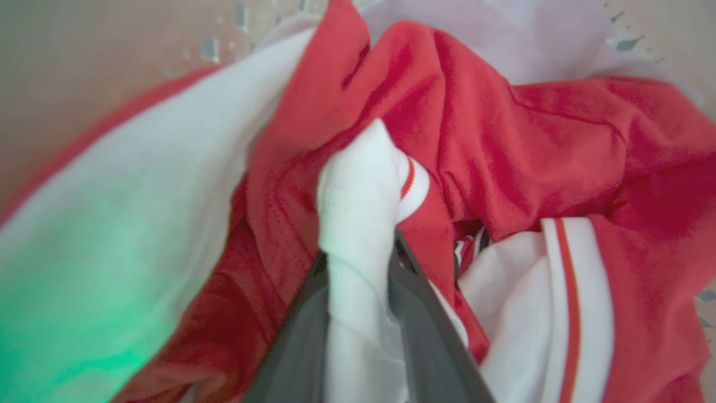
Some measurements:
**What's the camera's distance to pixel (90, 89)?**
Pixel (90, 89) sits about 14.8 centimetres away.

**what depth is pixel (71, 83) at**
Its depth is about 14.7 centimetres.

**What is the direct line distance between pixel (90, 58) and pixel (71, 83)?**
My estimate is 1.8 centimetres.

**How far from the camera would you say pixel (131, 79) is?**
That's 15.0 centimetres.

**What's the distance to pixel (72, 66) from the camera position?**
I'd say 14.8 centimetres.

